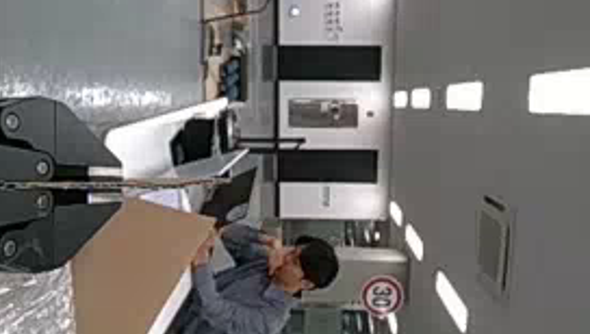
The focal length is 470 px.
From where the picture was taken, the surface at (582, 70) is about 2.8 m away.
The surface at (482, 11) has a depth from the camera of 4.5 m.
Depth comparison of the surface at (471, 220) and the surface at (508, 142): the farther is the surface at (471, 220).
Of the surface at (554, 83) and the surface at (231, 79), the one in front from the camera's view is the surface at (554, 83).
The straight-line distance between the surface at (482, 11) and the surface at (504, 263) is 2.4 m.
In this image, the depth of the surface at (504, 263) is roughly 3.9 m.
